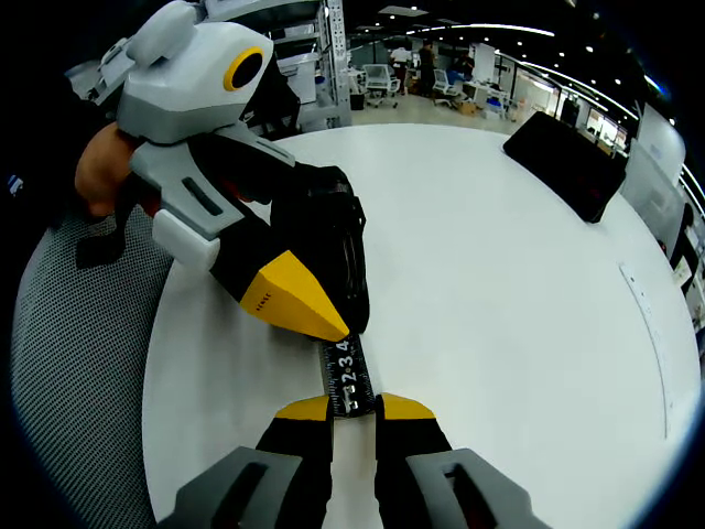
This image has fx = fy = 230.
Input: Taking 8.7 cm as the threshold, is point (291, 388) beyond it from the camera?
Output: Yep.
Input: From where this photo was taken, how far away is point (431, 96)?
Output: Approximately 325 cm.
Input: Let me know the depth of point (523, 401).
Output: Approximately 11 cm.
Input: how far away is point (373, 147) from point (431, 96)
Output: Approximately 457 cm.
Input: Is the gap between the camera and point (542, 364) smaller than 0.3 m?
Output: Yep.
